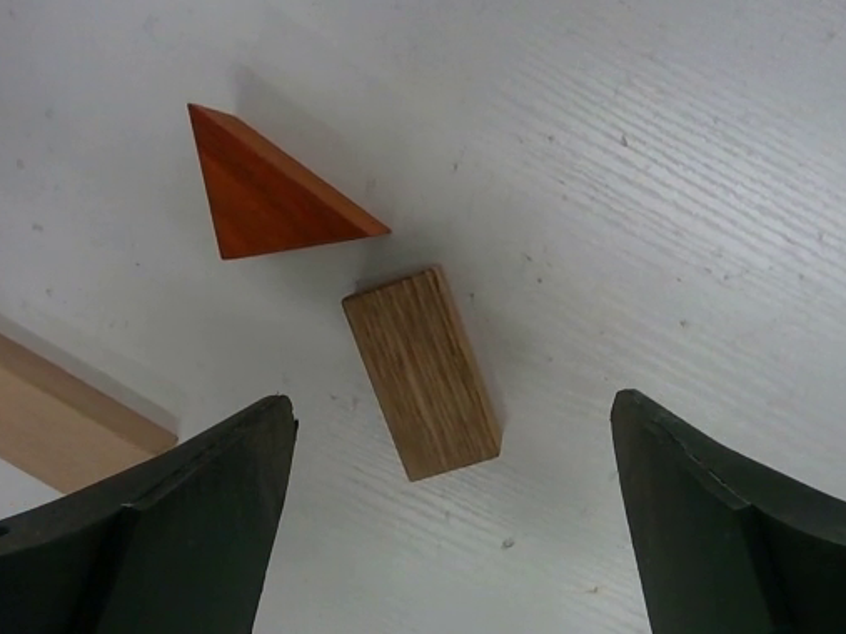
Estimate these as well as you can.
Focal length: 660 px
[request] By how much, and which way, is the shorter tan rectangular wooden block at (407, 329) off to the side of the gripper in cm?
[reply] Maybe 1.4 cm left.
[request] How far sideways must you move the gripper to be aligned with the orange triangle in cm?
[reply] I'd say 4.8 cm left.
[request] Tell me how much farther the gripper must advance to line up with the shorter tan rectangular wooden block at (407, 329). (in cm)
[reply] The shorter tan rectangular wooden block at (407, 329): 3.9 cm.
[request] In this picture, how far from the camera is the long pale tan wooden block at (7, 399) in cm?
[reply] About 20.4 cm from the camera.
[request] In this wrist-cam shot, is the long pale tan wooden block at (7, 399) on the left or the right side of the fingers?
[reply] Left, I think.
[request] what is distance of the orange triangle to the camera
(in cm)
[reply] 17.2 cm from the camera.
